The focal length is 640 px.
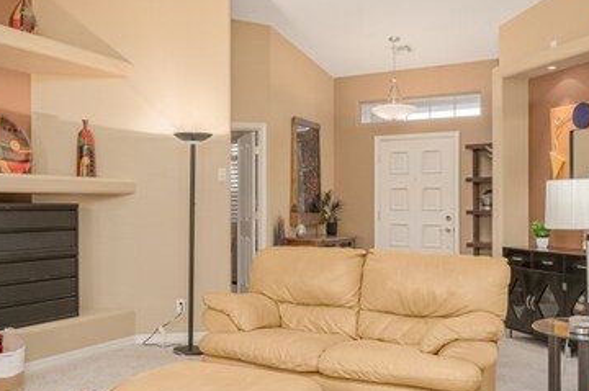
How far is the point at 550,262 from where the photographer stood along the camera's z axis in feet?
18.4

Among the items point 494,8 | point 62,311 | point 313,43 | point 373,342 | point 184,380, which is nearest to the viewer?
point 184,380

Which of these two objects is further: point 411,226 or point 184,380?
point 411,226

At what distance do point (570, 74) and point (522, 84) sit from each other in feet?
1.73

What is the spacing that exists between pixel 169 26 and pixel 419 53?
12.2ft

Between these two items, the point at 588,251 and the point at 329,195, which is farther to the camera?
the point at 329,195

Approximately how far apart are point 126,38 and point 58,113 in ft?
2.90

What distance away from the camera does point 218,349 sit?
3606 millimetres

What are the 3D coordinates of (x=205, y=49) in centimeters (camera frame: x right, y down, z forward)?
(-79, -129, 556)

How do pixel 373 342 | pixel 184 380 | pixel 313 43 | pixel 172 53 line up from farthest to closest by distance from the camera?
pixel 313 43
pixel 172 53
pixel 373 342
pixel 184 380

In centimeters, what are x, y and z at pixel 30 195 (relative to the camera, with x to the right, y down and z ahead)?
(-209, 0, 482)

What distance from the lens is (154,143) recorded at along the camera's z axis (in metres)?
5.36

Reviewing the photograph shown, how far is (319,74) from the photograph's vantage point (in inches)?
338

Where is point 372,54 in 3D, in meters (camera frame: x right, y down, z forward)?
(0.95, -1.75, 8.12)

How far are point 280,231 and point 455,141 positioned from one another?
8.82 feet

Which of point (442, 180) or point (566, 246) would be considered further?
point (442, 180)

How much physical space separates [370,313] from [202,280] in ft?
6.80

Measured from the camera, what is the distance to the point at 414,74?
28.4ft

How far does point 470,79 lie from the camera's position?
328 inches

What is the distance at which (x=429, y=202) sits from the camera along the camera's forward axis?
8.45 metres

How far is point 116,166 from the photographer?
520 centimetres

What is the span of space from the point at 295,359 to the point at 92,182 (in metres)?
2.31

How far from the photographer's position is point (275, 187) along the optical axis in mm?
7212
